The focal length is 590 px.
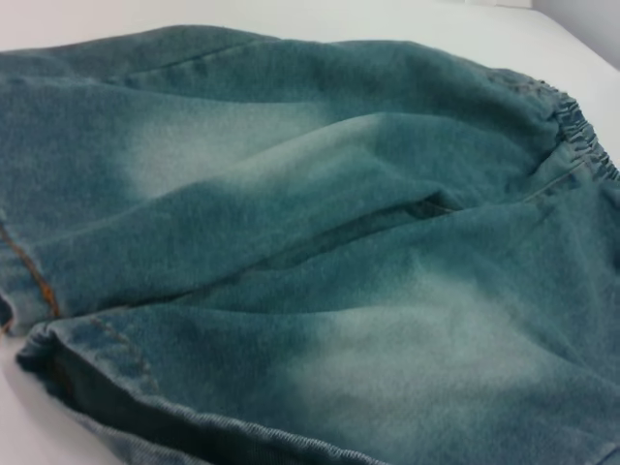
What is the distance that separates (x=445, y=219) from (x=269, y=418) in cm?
17.1

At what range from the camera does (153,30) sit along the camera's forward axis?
37.6cm

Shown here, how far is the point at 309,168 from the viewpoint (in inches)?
13.45

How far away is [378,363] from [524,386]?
82 mm

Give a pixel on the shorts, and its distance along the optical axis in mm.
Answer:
[320,253], 311 mm

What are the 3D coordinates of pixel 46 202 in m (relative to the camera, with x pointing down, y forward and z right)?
(-0.015, 0.270, -0.116)

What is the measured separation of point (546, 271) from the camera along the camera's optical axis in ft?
1.290

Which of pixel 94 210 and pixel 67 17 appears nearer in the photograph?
pixel 94 210

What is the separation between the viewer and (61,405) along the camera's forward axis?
0.702 ft

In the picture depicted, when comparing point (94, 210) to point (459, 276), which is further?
point (459, 276)

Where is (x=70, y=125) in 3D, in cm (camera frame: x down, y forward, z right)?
(-5.7, 30.8, -12.1)

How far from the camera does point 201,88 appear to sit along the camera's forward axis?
37.6cm

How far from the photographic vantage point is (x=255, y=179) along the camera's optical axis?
1.019 ft

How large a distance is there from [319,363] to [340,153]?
152mm

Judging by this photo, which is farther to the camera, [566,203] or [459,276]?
[566,203]

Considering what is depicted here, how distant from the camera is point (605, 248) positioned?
1.427 ft

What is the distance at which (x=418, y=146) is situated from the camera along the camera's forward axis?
425 millimetres

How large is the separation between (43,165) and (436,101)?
0.969 ft
